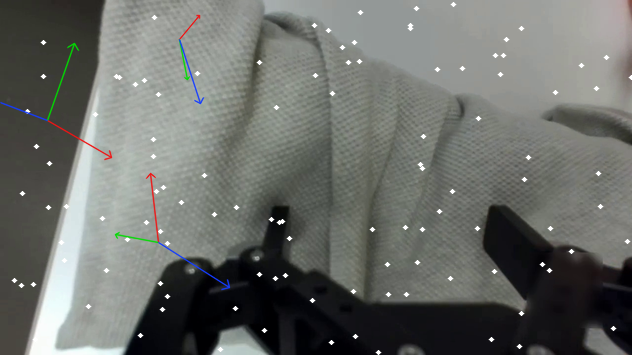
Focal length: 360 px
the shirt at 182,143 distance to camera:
0.140 meters
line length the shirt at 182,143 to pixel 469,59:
0.192 meters
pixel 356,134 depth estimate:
0.152 meters
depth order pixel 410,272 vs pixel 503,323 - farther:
pixel 410,272
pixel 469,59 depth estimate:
0.238 meters
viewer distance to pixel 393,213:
0.170 meters
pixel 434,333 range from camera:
0.085 meters
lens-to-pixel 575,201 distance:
0.173 meters
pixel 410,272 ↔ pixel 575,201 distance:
0.086 meters
